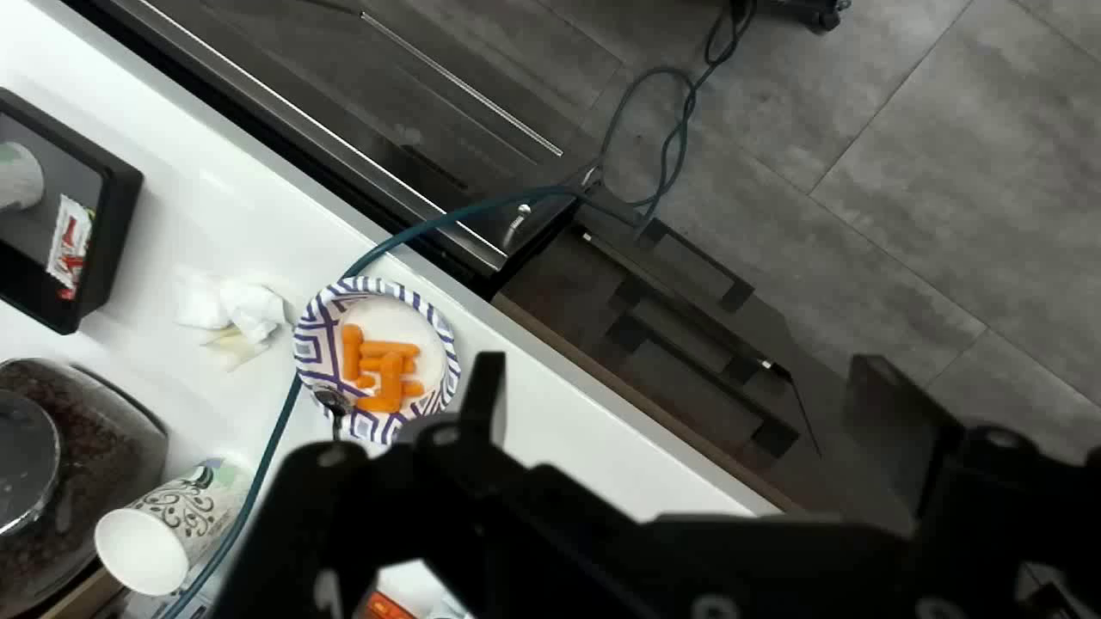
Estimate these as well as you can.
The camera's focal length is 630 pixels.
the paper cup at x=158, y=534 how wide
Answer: I'd estimate 3.0 inches.
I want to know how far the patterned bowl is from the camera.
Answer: 21.6 inches from the camera.
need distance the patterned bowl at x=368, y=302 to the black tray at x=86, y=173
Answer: Just about 10.3 inches.
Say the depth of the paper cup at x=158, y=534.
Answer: 20.9 inches.
